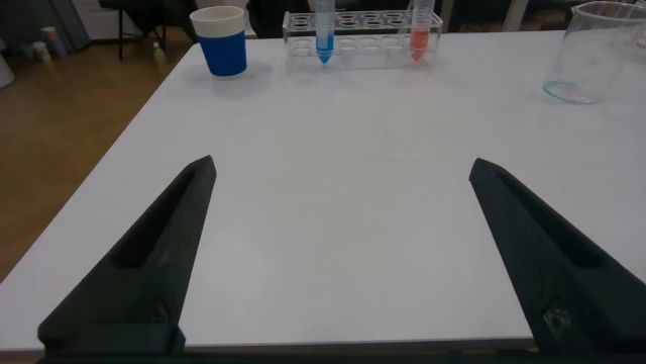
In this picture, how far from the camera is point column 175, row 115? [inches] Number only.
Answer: 17.1
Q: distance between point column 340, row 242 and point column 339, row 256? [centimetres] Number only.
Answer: 1.4
